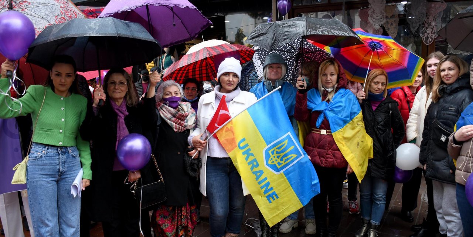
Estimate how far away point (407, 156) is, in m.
3.963
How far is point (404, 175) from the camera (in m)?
4.082
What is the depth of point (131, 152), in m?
3.029
